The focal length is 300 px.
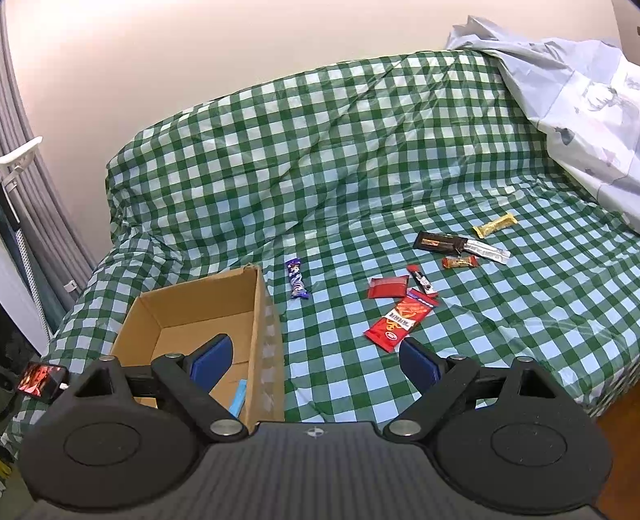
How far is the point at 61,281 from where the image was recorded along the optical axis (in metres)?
0.738

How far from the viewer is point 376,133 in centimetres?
72.5

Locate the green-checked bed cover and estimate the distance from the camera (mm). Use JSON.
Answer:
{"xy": [319, 179], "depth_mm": 746}

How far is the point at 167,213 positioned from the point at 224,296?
0.355 m

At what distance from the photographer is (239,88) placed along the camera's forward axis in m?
0.778

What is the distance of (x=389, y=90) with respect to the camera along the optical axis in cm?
69.8

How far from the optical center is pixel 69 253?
0.844 m

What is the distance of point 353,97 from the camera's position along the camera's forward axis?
698 millimetres

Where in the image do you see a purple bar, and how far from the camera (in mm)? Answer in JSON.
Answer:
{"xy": [297, 278], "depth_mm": 652}

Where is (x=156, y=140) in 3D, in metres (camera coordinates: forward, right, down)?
(0.690, -0.442, -0.327)

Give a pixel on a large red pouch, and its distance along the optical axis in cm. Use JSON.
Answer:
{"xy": [398, 323], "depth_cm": 50.5}

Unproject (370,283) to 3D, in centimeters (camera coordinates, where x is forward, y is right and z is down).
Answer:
(61.2, 10.3, 4.8)

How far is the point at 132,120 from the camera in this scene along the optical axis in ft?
2.505

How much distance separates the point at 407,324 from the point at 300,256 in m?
0.350

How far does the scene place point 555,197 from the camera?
0.662 m

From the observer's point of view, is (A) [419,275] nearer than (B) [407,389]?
No

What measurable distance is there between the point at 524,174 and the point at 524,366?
3.170 ft

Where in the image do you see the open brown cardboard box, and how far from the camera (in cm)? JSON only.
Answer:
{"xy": [197, 317], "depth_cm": 59.2}

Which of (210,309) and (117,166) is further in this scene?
(117,166)

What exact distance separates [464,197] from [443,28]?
0.596m

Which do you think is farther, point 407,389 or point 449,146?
point 449,146
